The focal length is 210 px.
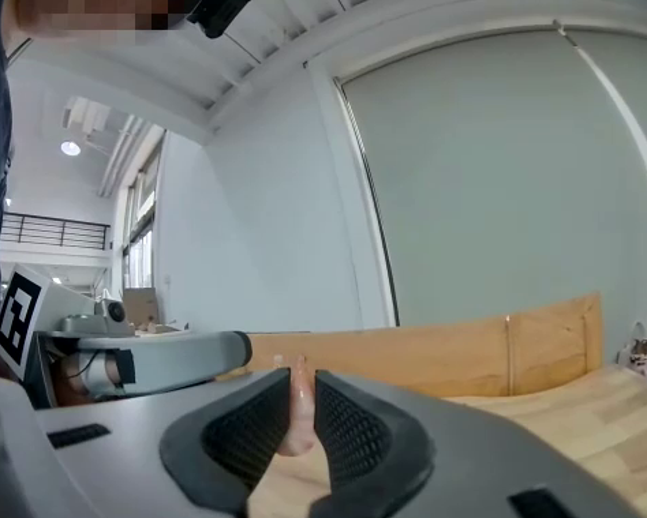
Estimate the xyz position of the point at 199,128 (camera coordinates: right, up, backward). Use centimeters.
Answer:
(-105.4, 116.2, -147.2)

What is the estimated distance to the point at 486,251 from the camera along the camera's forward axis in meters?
0.81

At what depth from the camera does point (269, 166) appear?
122.6cm

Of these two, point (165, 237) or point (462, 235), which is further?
point (165, 237)

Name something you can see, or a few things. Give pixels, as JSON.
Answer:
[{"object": "shrimp", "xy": [298, 416]}]

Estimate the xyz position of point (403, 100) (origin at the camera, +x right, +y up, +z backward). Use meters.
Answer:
(0.486, 0.949, -1.042)

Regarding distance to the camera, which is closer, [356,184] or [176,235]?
[356,184]

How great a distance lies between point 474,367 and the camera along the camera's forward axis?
0.59 m

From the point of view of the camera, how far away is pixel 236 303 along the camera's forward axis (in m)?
1.24

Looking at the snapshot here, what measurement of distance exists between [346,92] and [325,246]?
3.729ft

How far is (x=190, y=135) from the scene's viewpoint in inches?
59.28

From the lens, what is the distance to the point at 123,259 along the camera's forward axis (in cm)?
412.7

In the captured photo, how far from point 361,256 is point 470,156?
761 millimetres

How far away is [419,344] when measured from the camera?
2.267 ft

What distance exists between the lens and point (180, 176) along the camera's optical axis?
6.243 ft

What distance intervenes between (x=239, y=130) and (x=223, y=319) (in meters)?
1.48

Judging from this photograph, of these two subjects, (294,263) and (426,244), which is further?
(294,263)

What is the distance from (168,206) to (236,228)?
56.04 inches
